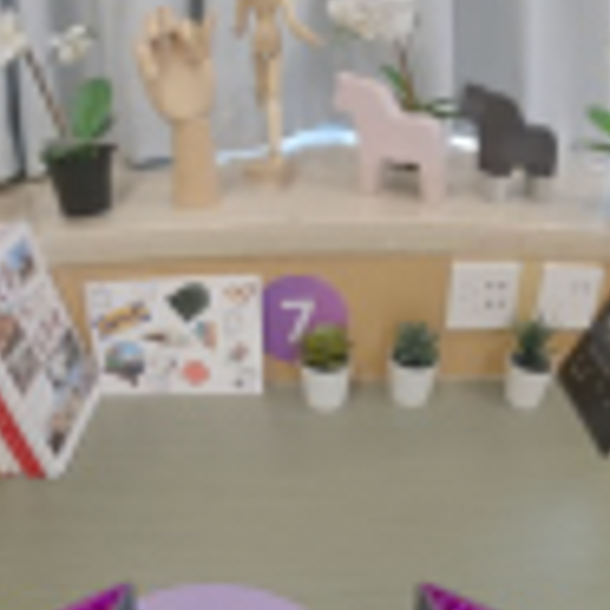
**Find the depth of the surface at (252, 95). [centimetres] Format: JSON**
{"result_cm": 89.2}

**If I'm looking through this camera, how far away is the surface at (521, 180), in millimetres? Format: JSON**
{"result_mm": 811}

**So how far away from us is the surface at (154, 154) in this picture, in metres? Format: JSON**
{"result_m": 0.893}

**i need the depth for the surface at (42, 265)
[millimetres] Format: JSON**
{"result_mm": 633}

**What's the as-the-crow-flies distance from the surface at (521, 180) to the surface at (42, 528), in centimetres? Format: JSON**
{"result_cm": 78.2}

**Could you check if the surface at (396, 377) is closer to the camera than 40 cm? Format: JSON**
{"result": false}

